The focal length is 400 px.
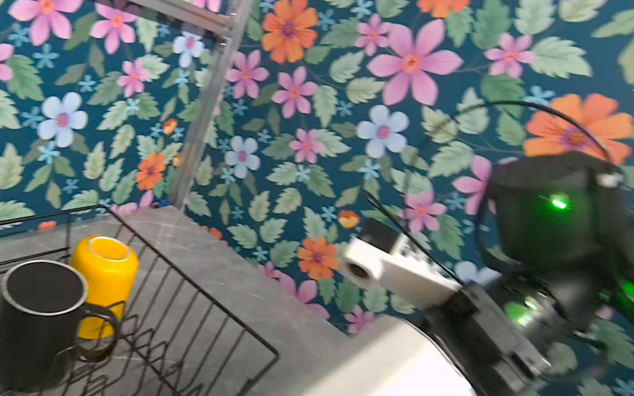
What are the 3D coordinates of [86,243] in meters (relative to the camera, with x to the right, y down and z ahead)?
(-0.274, 0.051, 0.424)

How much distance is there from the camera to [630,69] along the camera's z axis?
26.24 inches

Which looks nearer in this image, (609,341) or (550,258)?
(550,258)

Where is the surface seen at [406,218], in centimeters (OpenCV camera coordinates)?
(15.1, 3.6, 78.9)

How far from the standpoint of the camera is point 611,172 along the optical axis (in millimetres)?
323

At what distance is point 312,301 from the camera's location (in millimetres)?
873

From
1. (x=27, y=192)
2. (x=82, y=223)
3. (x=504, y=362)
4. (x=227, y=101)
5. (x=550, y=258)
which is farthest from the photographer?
(x=227, y=101)

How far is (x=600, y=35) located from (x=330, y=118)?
0.40m

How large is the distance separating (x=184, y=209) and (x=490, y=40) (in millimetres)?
697

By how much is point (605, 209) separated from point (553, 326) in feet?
0.27

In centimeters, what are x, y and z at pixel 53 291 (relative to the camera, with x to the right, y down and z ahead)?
(-25.7, 8.6, 34.2)

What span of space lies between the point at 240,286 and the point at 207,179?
0.30 meters

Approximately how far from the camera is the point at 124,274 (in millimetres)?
429

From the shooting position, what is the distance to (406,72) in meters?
0.76

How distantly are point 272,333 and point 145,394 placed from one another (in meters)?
0.26

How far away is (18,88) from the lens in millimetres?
492

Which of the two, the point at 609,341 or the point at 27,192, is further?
the point at 609,341

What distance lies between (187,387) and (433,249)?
0.49 metres

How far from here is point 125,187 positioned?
77.9 cm

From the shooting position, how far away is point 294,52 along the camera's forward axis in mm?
820

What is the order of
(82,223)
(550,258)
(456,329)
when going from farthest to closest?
(82,223) > (550,258) > (456,329)

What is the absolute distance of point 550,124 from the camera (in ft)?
2.31

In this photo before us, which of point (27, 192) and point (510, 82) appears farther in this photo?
point (510, 82)
